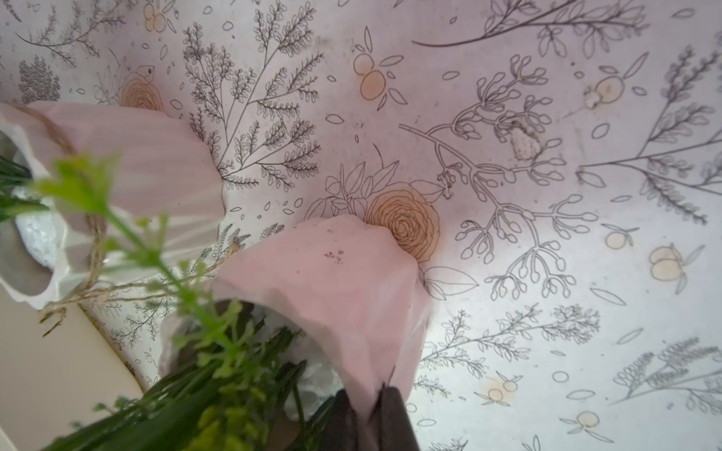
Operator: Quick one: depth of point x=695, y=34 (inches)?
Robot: approximately 4.1 inches
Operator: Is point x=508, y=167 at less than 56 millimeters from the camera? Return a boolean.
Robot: false
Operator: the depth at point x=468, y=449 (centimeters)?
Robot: approximately 16.8 centimeters
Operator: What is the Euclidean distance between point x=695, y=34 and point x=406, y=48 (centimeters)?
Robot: approximately 10.1 centimeters
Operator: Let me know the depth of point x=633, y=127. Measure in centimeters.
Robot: approximately 11.6 centimeters
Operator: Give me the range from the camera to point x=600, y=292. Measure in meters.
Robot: approximately 0.131 meters
